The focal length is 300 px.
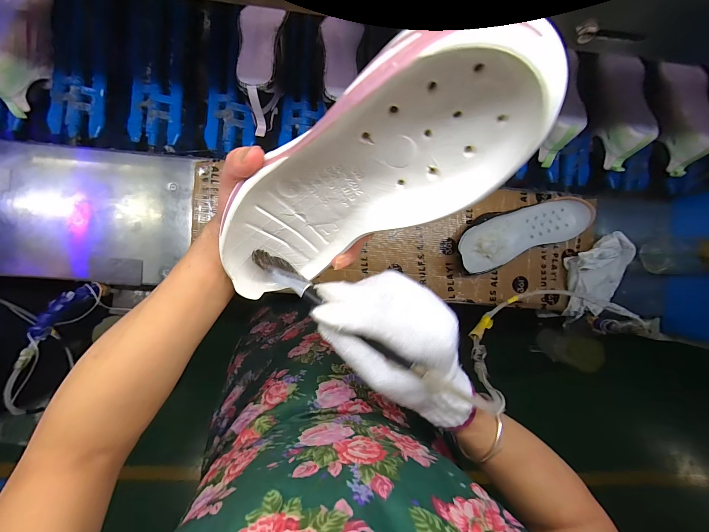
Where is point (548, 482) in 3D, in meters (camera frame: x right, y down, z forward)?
(0.177, 0.198, 0.278)

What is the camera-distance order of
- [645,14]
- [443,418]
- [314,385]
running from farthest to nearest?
[645,14] → [314,385] → [443,418]

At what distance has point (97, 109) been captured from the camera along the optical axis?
54.8 centimetres

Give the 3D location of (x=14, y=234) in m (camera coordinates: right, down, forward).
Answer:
(-0.593, -0.055, 0.530)

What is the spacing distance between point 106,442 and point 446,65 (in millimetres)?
340

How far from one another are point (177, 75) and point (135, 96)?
83 mm

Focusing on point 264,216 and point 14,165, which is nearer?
point 264,216

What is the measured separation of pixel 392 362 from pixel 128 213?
55.2cm

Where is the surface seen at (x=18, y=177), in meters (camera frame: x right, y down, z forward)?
(-0.570, -0.150, 0.516)

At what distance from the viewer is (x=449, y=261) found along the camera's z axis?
58.9cm

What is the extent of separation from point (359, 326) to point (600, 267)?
0.586 metres

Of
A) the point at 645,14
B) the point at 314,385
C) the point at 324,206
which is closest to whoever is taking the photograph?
the point at 324,206

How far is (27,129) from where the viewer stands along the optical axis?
52.9cm

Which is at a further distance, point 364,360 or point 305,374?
point 305,374

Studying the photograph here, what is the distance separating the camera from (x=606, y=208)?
64.0 cm

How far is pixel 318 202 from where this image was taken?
21.4 centimetres

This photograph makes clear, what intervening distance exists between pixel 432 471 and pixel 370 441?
0.160ft

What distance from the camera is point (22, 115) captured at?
1.658 ft

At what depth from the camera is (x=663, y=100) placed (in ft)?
1.913

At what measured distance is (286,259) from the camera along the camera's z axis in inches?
10.63

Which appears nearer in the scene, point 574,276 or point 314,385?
point 314,385

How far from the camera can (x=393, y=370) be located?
0.742 ft

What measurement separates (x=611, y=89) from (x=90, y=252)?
100.5 centimetres
